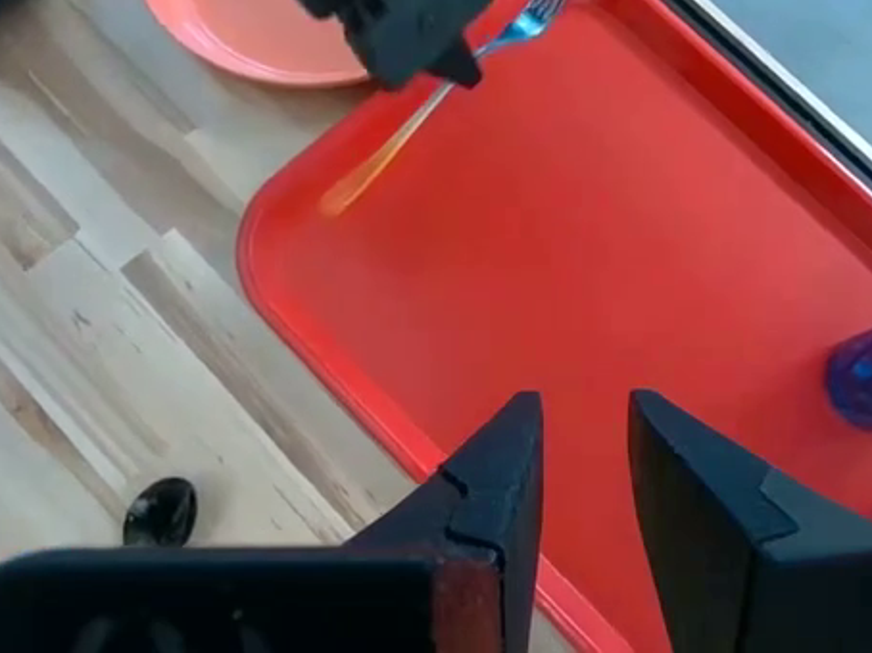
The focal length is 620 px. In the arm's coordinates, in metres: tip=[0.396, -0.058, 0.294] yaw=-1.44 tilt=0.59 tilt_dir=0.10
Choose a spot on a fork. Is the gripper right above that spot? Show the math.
Fork: pixel (360, 179)
Going straight down, the gripper lands at: (537, 446)
Gap right in the picture ≈ -0.123 m
Gap up in the picture ≈ 0.181 m
Picture right, in the arm's axes = (cos(yaw), sin(yaw)) = (cos(-1.44), sin(-1.44)) = (0.130, -0.991)
Picture up, in the arm's axes = (-sin(yaw), cos(yaw)) = (0.991, 0.130)
Move = gap right · picture right + gap up · picture up = -0.123 · (0.130, -0.991) + 0.181 · (0.991, 0.130) = (0.163, 0.145) m
Target = tip + move = (0.396, -0.058) + (0.163, 0.145) = (0.559, 0.087) m
Distance to move = √(0.163² + 0.145²) = 0.218 m
Lined up (within 0.02 m)? 0.218 ≥ 0.02, so no
